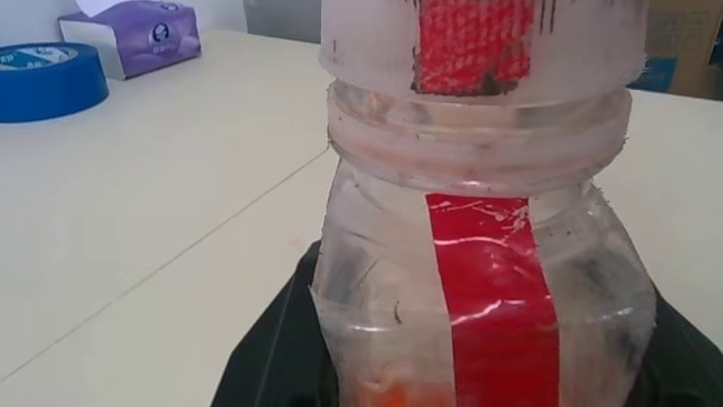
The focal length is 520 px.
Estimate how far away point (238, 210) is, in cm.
34.0
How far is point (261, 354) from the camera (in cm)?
6.5
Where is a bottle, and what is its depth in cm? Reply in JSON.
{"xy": [449, 350], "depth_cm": 5.8}
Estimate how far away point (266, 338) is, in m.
0.07
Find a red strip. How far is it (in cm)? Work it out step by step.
Pixel: (501, 308)
Endpoints: (455, 354), (557, 343)
Size in the image = √((557 - 455)² + (354 - 343)²) = 103 px
Real size ≈ 1.1 cm
Depth = focal length × real size / size in the image = 520 × 1.1 / 103 = 5.6 cm
